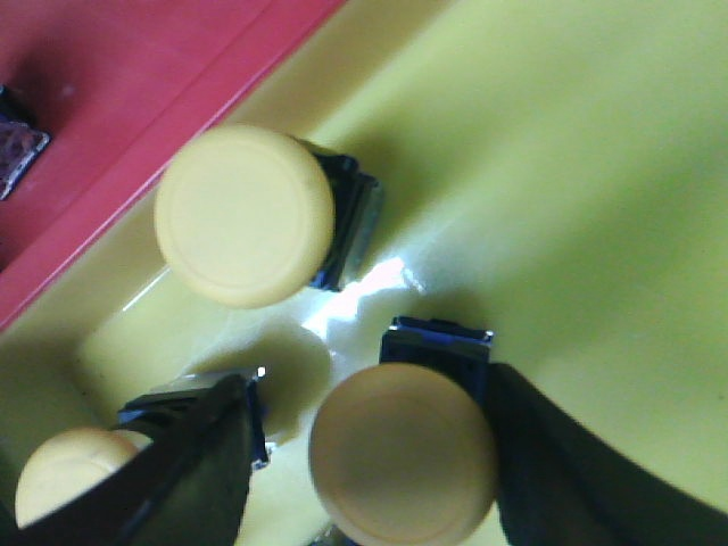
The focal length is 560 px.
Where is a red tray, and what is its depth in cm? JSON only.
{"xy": [122, 79], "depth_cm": 20.4}
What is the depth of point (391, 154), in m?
0.186
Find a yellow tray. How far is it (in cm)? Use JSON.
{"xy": [544, 139], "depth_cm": 17.5}
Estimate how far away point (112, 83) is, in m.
0.205
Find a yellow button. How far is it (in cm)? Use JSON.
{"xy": [243, 207], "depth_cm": 11.5}
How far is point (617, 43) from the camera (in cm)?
16.8
